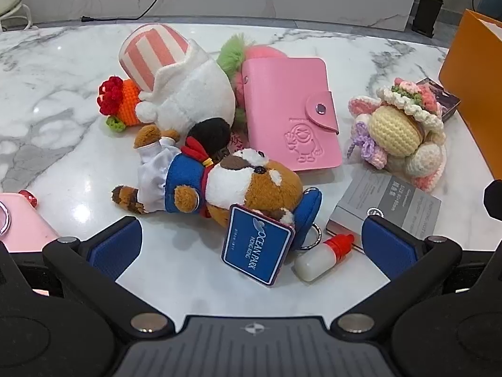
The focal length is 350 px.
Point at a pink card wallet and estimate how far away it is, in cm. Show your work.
Location: (290, 113)
Endpoints: (246, 113), (332, 101)
Size in the image = sqrt((332 - 246)^2 + (113 - 101)^2) = 87 px
Actual size: about 7.7 cm
Depth = focal length * actual size / size in the image = 350 * 7.7 / 87 = 31.0 cm
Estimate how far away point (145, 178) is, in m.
0.228
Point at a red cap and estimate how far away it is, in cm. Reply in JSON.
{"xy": [338, 246], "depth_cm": 23.5}
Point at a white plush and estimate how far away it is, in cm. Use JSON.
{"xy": [186, 90], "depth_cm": 26.1}
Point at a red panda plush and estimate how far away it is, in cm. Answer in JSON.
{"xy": [242, 184], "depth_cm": 21.1}
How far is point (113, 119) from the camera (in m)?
0.299
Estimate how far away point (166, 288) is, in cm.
21.2
